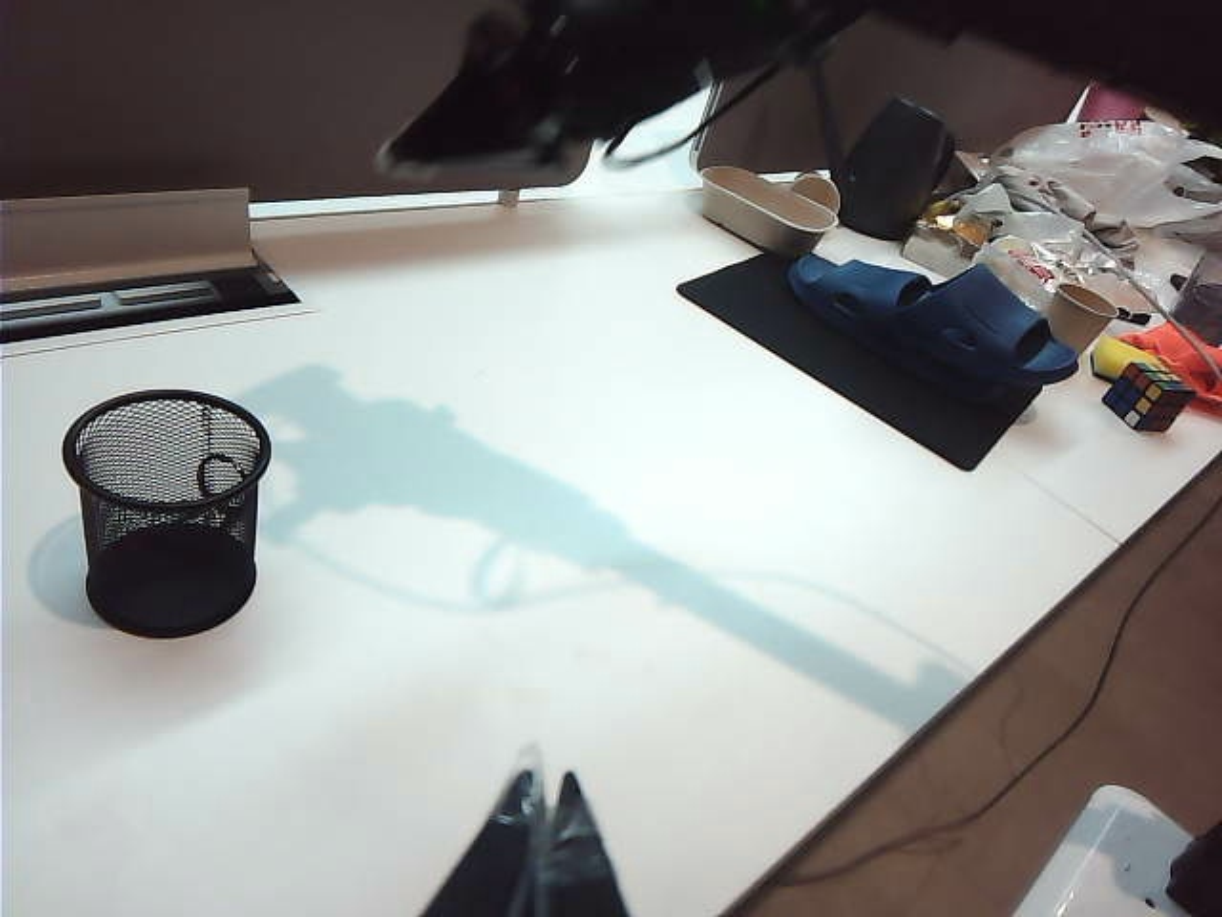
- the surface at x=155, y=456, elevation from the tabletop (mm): 65
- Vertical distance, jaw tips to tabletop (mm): 317
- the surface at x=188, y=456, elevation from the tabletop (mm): 63
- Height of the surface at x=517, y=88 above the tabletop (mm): 285
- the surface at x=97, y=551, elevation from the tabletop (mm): 35
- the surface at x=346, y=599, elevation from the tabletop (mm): 0
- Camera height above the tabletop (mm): 404
